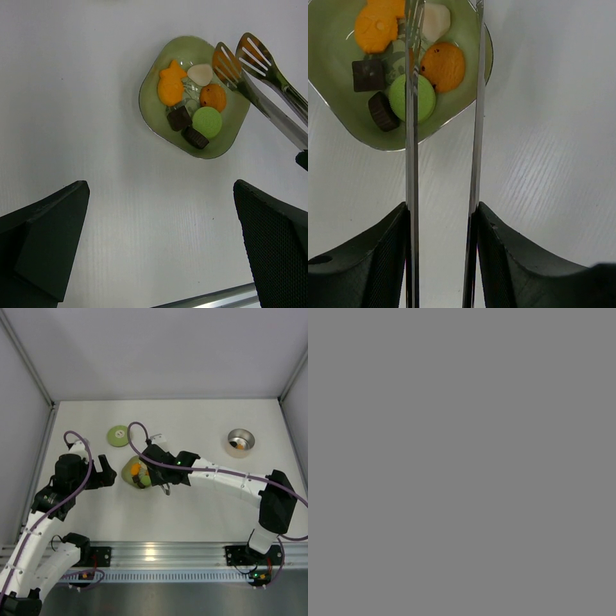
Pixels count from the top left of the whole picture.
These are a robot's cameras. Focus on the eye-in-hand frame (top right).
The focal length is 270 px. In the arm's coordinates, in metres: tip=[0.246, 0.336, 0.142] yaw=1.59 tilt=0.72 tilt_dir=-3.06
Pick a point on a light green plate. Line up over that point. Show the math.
Light green plate: pixel (323, 35)
Spot straight below the gripper: (449, 169)
Error right in the image: about -0.112 m
Error up in the image: about 0.122 m
Image right, in the arm's axes = (cos(yaw), sin(yaw)) = (cos(1.59), sin(1.59)) = (-0.019, 1.000)
Image up, in the arm's axes = (-sin(yaw), cos(yaw)) = (-1.000, -0.019)
Move = error right * image right + error up * image up = -0.112 * (-0.019, 1.000) + 0.122 * (-1.000, -0.019) = (-0.120, -0.114) m
Goal = tip + move = (0.246, 0.336) + (-0.120, -0.114) = (0.126, 0.222) m
Distance to move = sqrt((-0.120)^2 + (-0.114)^2) = 0.166 m
Already lined up (within 0.02 m)? 0.166 >= 0.02, so no
